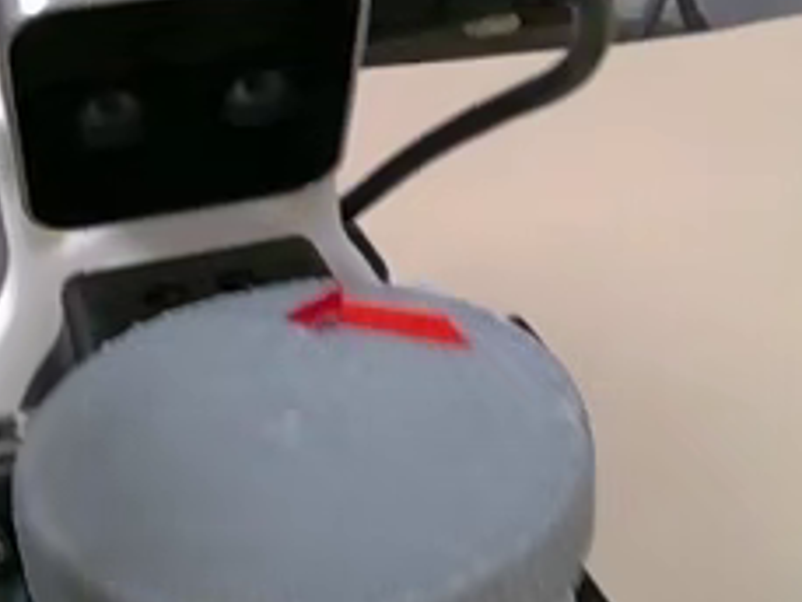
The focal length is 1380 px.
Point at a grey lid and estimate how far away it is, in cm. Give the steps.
Pixel: (281, 519)
Edge pixels: (21, 552), (590, 449)
Apparent span = √((590 - 21)² + (552 - 449)²) = 578 px
Actual span ≈ 4.5 cm
Depth = focal length × actual span / apparent span = 1380 × 4.5 / 578 = 10.7 cm
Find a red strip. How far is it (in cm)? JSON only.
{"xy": [334, 309], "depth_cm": 12.6}
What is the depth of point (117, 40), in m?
0.154
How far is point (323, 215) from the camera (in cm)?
19.0
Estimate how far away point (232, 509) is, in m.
0.100
